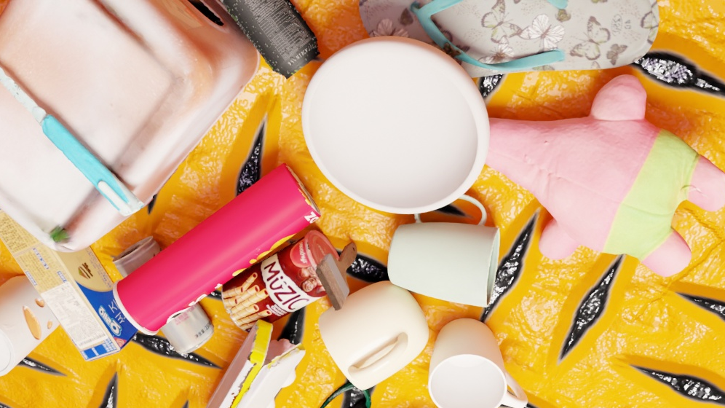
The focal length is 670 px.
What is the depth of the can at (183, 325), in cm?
77.5
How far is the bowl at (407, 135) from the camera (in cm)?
63.2
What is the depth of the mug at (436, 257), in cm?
69.0
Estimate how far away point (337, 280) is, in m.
0.67
